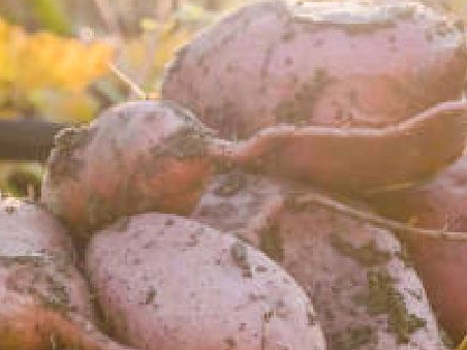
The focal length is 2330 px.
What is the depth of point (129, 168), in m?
0.852
